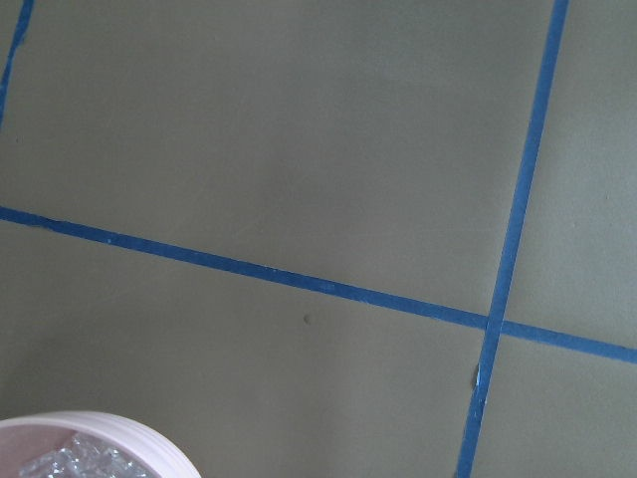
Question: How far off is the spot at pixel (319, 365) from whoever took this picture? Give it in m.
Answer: 0.332

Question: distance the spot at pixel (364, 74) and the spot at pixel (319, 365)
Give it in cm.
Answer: 21.7

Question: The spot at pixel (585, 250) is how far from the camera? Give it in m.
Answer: 0.326

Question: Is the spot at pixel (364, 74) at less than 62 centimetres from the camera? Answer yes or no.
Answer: Yes.

